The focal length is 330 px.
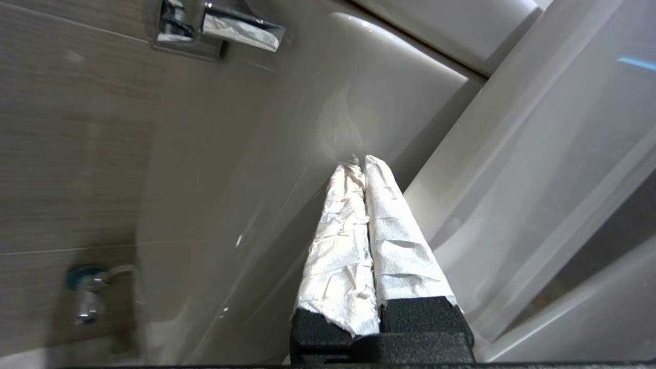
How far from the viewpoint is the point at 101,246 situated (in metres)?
0.467

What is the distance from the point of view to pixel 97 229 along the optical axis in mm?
443

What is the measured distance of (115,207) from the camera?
431mm

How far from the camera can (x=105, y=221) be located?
0.439 meters

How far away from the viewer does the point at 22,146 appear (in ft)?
1.076
